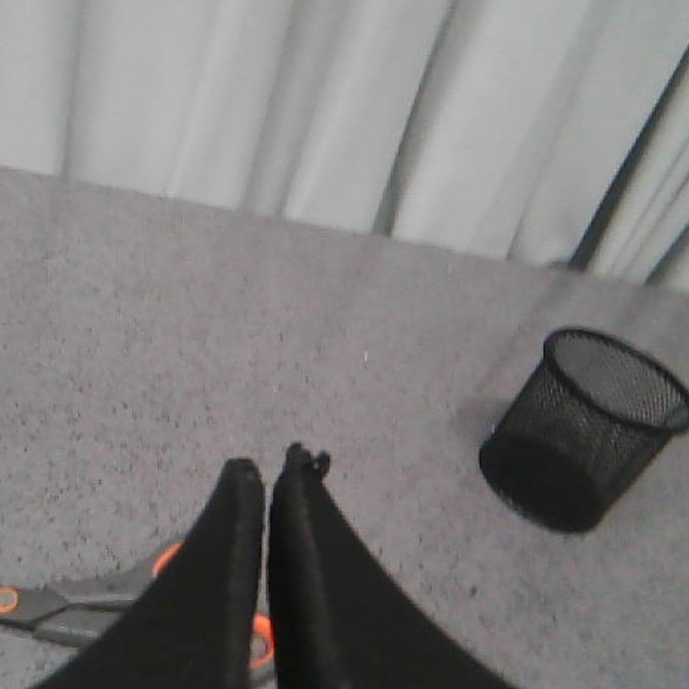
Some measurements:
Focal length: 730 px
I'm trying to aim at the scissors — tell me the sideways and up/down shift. 0.082 meters left, then 0.157 meters down
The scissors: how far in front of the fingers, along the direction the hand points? 0.146 meters
